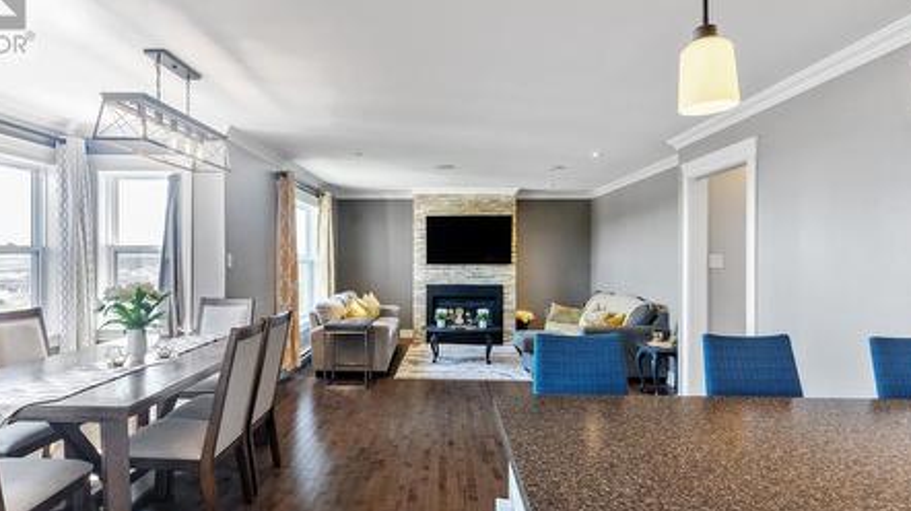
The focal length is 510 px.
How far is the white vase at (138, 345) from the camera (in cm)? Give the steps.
Endpoints: (136, 328), (137, 365)
Real span ~ 21.5 cm
Span in the image = sqrt((137 - 136)**2 + (365 - 328)**2) = 37 px
Depth = focal length * real span / span in the image = 510 * 21.5 / 37 = 296.4 cm
